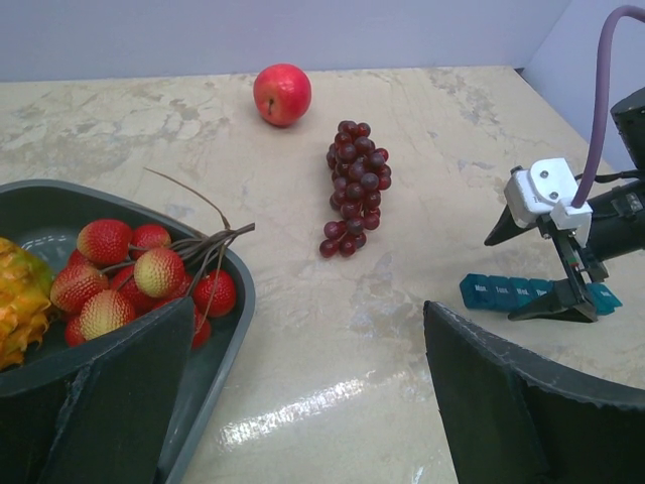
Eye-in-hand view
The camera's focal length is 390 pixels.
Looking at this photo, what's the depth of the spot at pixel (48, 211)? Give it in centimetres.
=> 36 cm
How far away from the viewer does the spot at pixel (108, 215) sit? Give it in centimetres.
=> 36 cm
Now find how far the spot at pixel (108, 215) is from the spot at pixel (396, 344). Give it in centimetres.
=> 31 cm
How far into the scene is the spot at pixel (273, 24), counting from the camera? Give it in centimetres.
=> 57 cm
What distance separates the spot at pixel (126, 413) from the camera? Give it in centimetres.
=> 10 cm
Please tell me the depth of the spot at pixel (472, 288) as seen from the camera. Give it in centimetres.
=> 45 cm
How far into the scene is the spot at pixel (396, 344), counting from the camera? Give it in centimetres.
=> 41 cm
